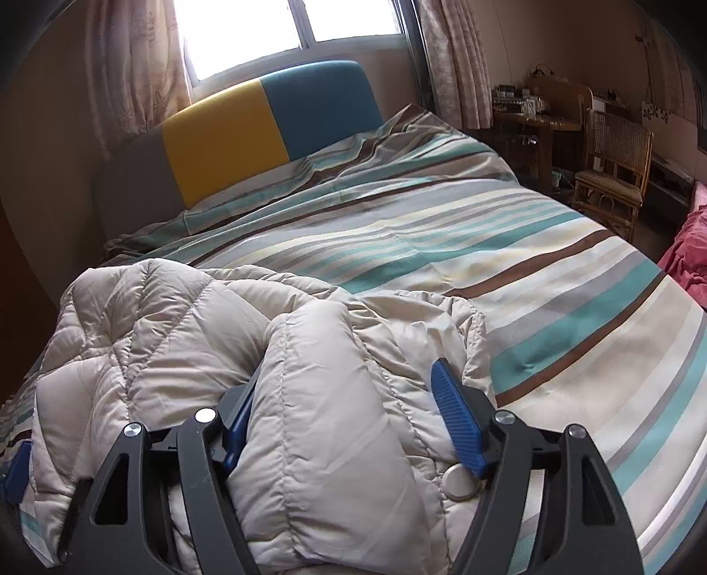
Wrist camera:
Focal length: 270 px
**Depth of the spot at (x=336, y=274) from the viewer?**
Somewhere near 0.252m.

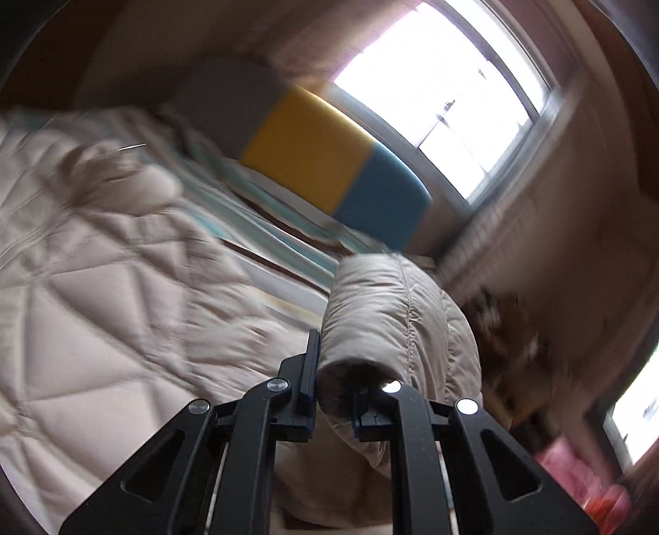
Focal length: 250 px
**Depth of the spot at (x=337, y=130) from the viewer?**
Somewhere near 0.801m.

